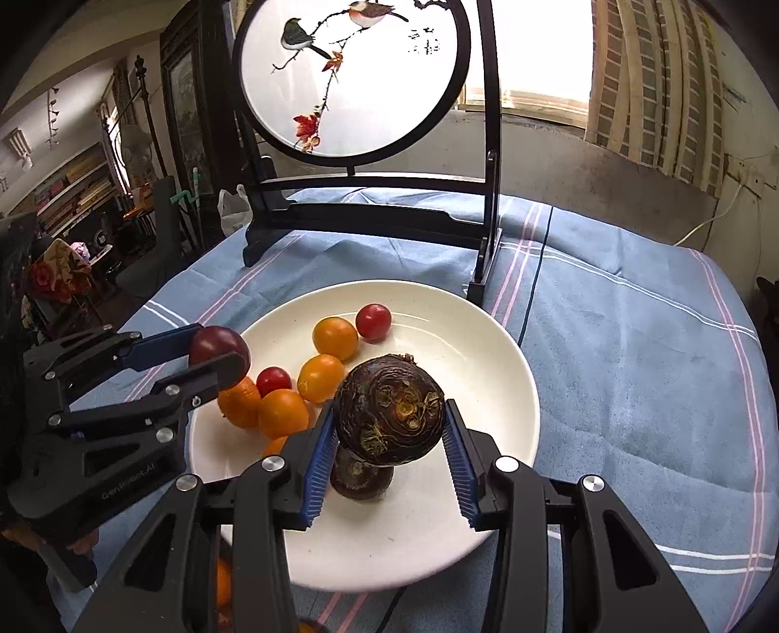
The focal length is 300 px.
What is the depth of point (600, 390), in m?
0.206
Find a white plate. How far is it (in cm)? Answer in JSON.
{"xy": [374, 546], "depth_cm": 14.4}
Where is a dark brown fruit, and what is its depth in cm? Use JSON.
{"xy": [388, 403], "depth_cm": 10.3}
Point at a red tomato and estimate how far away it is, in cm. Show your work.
Position in the image: (374, 319)
Opposite edges: (364, 339), (381, 304)
Size in the image = sqrt((381 - 364)**2 + (339 - 304)**2) = 39 px
Physical size ~ 3.3 cm
Distance from the camera = focal length * physical size / size in the image = 300 * 3.3 / 39 = 25.4 cm
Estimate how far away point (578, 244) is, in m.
0.358
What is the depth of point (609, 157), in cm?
60.0
